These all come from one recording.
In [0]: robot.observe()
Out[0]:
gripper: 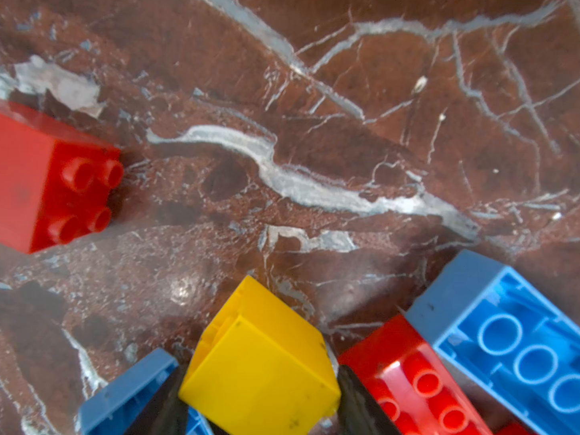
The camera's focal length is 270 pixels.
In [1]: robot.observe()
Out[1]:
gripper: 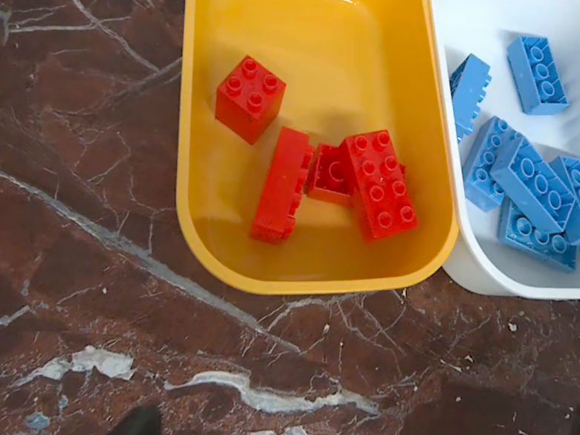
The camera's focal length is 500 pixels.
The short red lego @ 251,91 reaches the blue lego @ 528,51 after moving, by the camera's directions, 0.21 metres right, 0.05 metres up and 0.12 metres forward.
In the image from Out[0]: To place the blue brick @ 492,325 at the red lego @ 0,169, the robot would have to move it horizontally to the left in the image.
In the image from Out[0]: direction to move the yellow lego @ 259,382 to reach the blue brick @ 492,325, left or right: right
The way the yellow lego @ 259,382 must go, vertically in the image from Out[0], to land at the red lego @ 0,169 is up.
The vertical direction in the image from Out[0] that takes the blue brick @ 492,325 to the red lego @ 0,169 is up.
